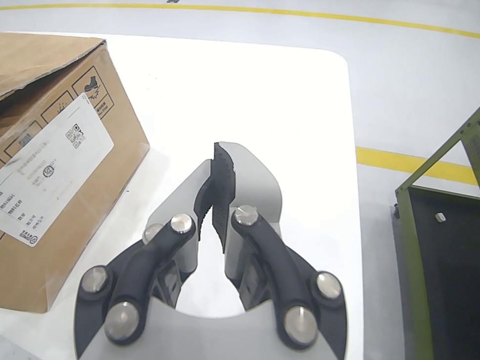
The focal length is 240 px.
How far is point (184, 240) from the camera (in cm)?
8.0
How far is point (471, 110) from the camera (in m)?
1.196
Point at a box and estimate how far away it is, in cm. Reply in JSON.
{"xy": [27, 136], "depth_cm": 17.8}
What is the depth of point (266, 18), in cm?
190.9
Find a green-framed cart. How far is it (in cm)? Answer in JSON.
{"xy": [465, 254], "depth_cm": 66.6}
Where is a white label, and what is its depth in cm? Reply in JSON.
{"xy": [27, 194], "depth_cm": 18.9}
